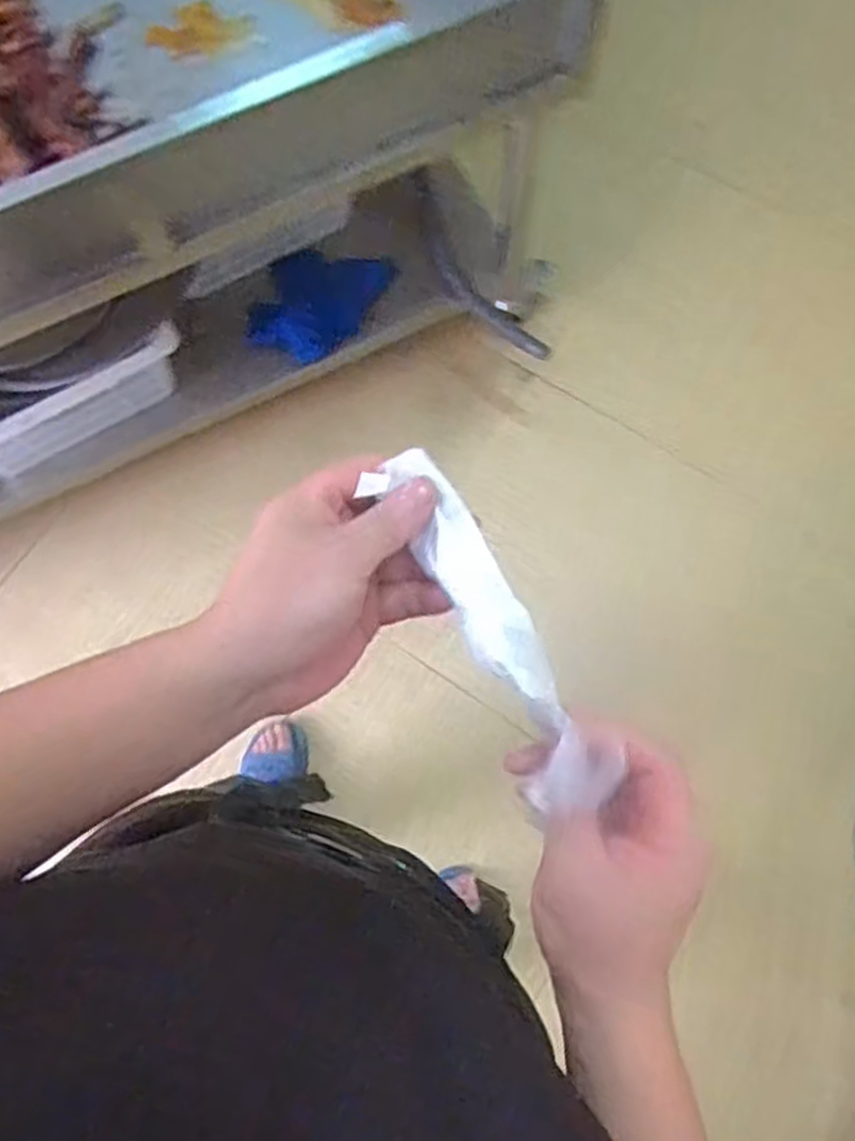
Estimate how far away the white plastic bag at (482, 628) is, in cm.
36.3
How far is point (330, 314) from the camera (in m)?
1.29
